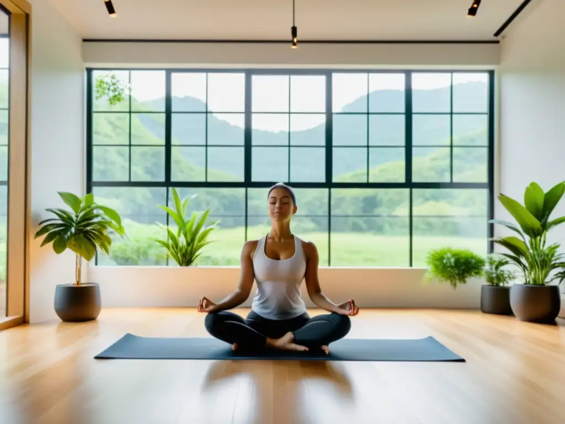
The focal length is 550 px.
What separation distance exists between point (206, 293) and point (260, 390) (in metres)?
3.37

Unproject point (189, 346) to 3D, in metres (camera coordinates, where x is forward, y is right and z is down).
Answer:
(3.73, -0.63, 0.91)

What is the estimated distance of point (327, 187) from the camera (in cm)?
626

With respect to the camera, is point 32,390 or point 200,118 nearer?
point 32,390

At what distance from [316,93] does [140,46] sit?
204cm

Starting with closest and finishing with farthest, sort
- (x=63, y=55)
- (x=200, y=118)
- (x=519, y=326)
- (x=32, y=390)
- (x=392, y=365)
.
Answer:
(x=32, y=390) → (x=392, y=365) → (x=519, y=326) → (x=63, y=55) → (x=200, y=118)

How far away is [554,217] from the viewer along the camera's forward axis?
5195mm

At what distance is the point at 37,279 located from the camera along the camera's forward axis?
16.1ft

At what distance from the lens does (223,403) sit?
8.00ft

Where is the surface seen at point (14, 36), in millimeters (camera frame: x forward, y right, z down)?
(4676, -2269, -1485)

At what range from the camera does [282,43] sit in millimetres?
6141

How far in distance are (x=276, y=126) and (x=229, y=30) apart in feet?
3.88

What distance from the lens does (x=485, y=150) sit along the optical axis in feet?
21.0

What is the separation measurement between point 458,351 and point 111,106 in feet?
15.3

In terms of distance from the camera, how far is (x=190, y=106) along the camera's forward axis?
6.31m

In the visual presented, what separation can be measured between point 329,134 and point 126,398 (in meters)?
4.39

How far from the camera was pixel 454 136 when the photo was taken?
20.8 ft

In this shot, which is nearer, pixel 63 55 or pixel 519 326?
pixel 519 326

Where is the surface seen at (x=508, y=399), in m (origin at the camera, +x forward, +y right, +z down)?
(2.54, 1.04, 0.86)

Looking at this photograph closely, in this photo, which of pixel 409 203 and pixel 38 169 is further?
pixel 409 203

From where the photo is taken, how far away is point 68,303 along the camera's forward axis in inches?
190

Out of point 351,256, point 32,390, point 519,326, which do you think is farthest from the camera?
point 351,256

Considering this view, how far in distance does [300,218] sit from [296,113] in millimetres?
3594
